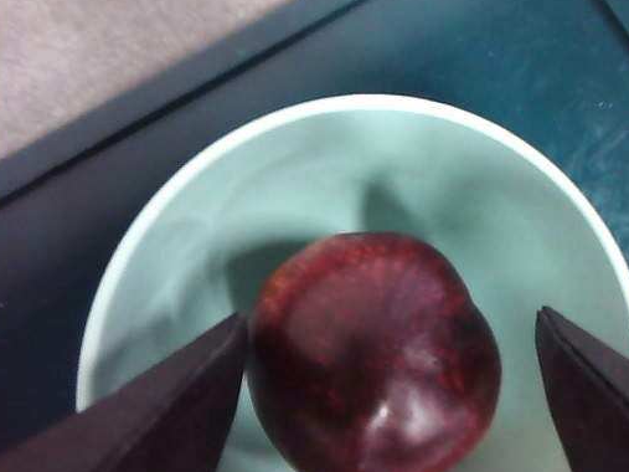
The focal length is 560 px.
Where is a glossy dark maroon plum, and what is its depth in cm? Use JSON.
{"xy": [375, 357], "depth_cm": 11.0}
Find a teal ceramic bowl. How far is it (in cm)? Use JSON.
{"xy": [175, 220], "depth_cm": 12.3}
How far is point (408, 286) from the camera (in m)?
0.119
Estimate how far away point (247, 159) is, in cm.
12.8
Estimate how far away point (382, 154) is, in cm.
14.8
